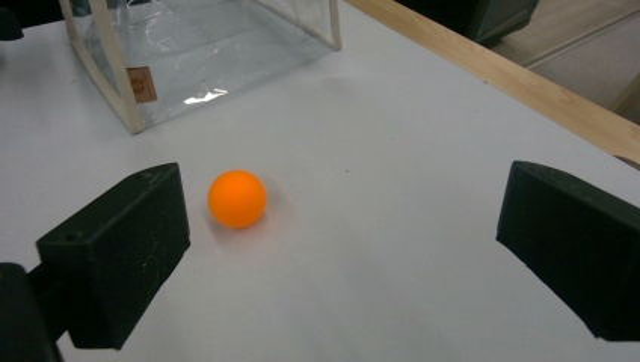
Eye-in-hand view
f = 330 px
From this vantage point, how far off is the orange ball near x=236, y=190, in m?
Approximately 0.216 m.

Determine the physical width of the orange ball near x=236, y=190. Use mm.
Maybe 38 mm.

